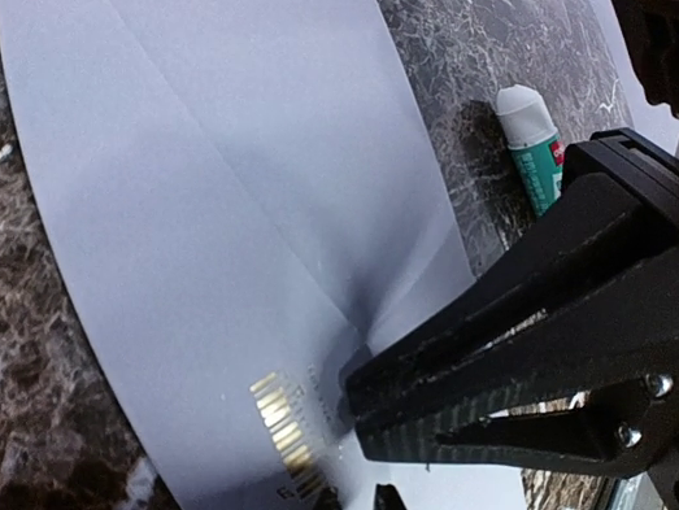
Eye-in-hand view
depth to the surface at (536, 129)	16.4 cm.
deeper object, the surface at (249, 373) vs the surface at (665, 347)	The surface at (249, 373).
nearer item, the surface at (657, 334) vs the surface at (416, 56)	The surface at (657, 334).
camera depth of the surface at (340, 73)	11.6 cm.
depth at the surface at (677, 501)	7.8 cm.
